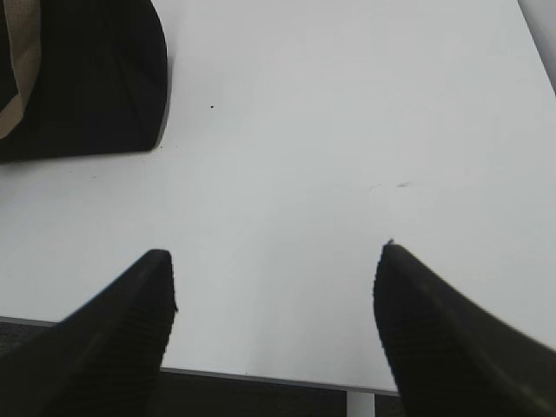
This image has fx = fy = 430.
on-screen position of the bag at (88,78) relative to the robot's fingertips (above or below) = above
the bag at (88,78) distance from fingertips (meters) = 0.316
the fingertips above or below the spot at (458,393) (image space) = above
